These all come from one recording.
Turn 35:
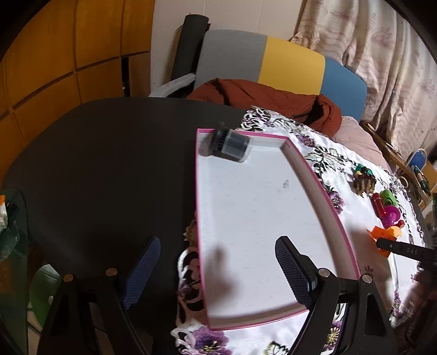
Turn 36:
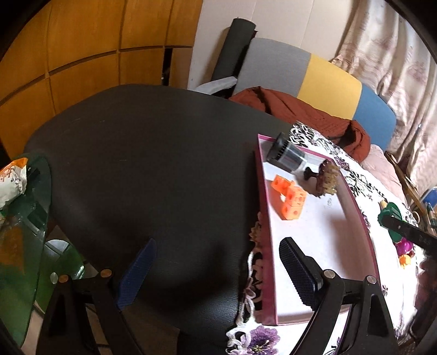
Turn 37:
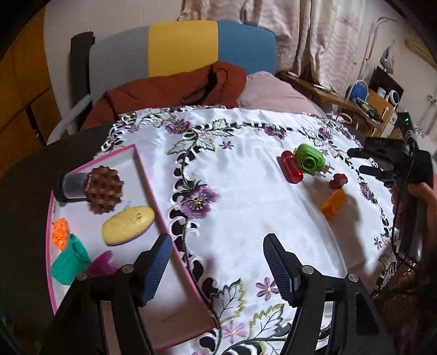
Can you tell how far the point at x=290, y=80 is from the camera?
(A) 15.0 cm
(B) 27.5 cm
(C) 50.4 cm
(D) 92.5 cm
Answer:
D
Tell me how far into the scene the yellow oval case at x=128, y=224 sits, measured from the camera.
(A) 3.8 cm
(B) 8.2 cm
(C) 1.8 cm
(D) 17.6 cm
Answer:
D
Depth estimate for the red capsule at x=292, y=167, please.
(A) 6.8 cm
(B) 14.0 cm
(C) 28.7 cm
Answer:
C
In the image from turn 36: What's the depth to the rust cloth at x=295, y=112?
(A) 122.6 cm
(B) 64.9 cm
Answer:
B
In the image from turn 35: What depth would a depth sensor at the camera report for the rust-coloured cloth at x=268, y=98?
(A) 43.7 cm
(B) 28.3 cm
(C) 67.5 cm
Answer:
C
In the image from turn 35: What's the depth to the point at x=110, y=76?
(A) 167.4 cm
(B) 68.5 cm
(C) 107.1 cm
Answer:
B
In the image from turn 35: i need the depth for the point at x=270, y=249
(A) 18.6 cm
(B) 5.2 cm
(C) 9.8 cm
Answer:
A
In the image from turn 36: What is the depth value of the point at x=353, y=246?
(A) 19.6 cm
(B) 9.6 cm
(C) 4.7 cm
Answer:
A
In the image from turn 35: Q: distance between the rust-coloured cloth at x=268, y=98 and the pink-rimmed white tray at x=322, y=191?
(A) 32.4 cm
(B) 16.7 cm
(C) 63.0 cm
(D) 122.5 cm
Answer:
C
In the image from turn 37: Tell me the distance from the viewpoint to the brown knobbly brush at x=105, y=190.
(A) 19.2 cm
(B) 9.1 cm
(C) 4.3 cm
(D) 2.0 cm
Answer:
A
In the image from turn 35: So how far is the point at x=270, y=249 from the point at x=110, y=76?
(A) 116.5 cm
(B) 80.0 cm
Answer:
A
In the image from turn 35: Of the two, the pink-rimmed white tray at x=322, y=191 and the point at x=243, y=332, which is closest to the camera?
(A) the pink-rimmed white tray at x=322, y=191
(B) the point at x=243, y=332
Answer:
B
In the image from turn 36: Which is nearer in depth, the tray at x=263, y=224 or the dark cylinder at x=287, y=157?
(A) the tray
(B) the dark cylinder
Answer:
A
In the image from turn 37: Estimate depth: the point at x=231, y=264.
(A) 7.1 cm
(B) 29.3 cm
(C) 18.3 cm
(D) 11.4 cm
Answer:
C
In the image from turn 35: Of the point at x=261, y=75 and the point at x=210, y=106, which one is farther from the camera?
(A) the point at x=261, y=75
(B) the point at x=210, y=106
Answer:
A
